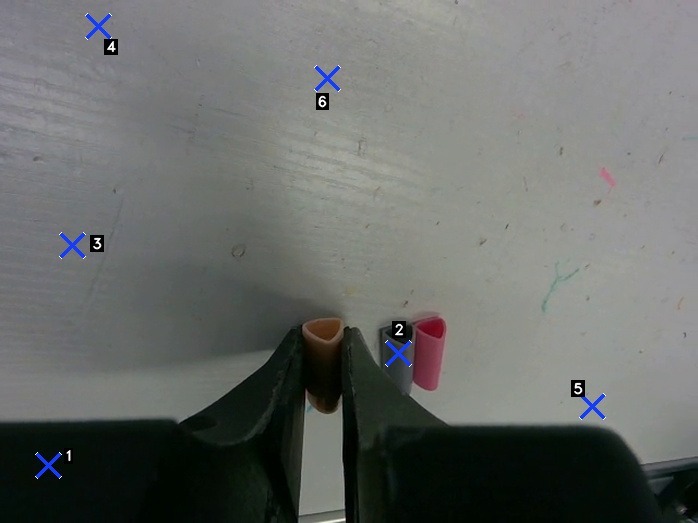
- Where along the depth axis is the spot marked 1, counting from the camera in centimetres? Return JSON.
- {"answer_cm": 3.1}
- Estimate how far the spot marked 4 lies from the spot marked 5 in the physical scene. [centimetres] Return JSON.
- {"answer_cm": 28.9}
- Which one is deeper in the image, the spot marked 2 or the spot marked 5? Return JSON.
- {"answer": "spot marked 5"}
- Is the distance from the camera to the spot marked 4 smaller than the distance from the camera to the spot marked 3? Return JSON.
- {"answer": true}
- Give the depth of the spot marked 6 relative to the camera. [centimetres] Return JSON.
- {"answer_cm": 10.9}
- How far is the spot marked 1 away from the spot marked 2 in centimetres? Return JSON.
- {"answer_cm": 13.5}
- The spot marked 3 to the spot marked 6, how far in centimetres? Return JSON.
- {"answer_cm": 8.0}
